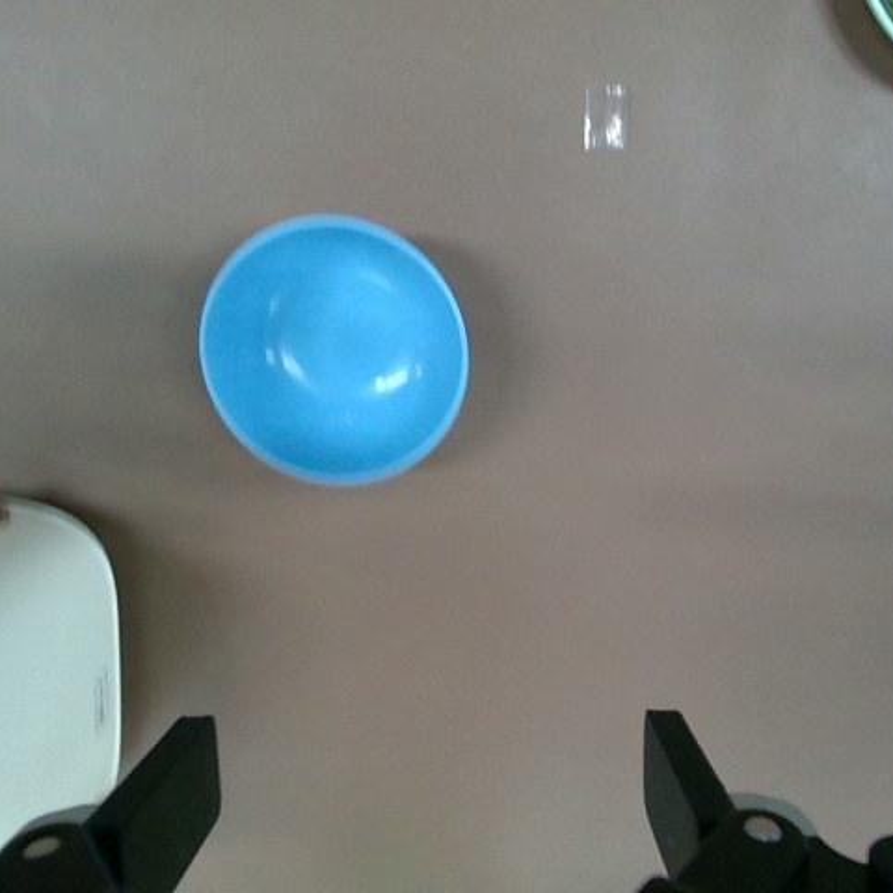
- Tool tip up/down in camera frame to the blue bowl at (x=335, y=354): Up.
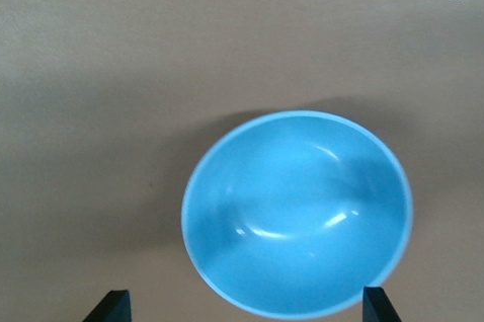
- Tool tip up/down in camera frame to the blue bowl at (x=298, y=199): Up.
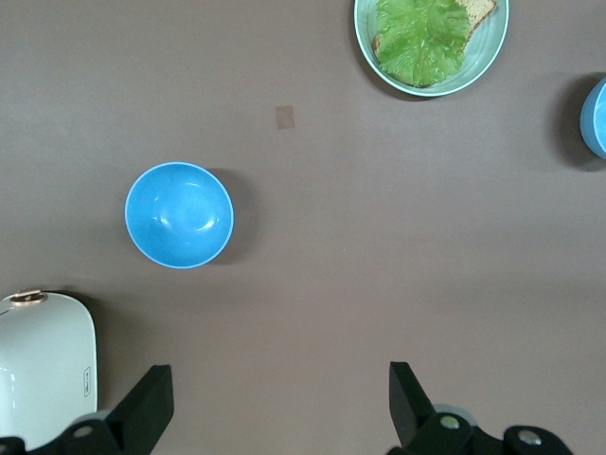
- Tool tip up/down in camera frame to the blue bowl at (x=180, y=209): Up.
